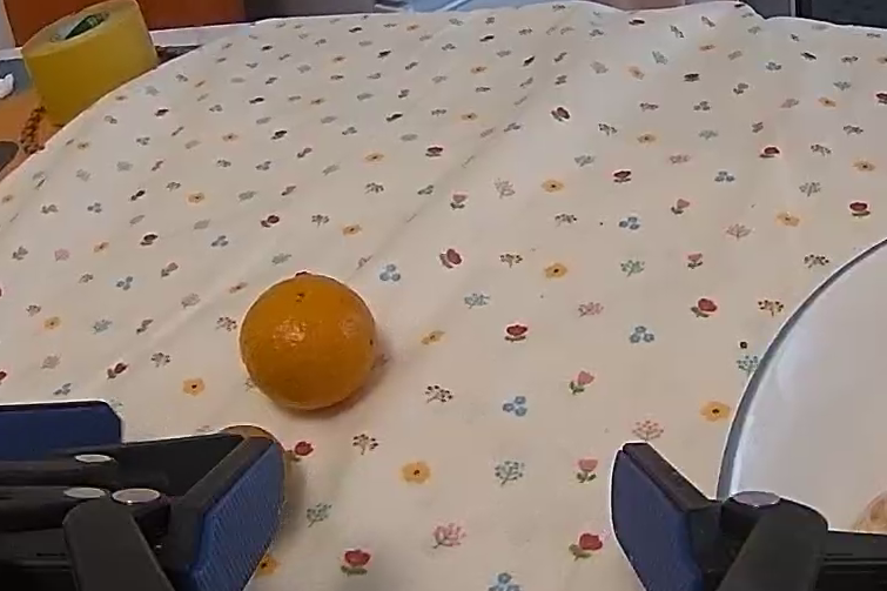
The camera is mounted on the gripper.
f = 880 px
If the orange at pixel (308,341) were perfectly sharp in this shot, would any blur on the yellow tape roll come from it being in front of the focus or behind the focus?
behind the focus
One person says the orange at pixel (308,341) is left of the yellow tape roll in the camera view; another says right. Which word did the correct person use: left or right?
right
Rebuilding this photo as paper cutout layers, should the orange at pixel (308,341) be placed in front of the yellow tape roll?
yes
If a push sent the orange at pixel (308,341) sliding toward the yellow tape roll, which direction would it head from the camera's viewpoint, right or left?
left
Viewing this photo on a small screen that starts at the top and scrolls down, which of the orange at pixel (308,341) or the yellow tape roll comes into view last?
the orange
